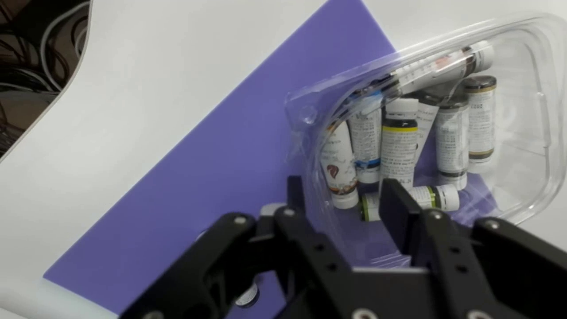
- closer to viewer the spot at pixel x=98, y=29 vs the spot at pixel x=273, y=183: The spot at pixel x=98, y=29
- distance camera to the spot at pixel x=291, y=41: 23 centimeters
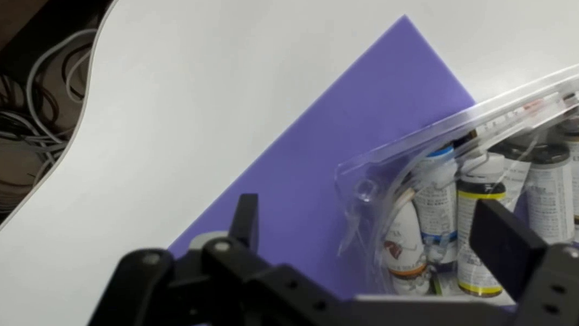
- closer to viewer the spot at pixel x=150, y=87 vs the spot at pixel x=49, y=70: The spot at pixel x=150, y=87
- distance camera to the spot at pixel x=360, y=258: 26 centimeters
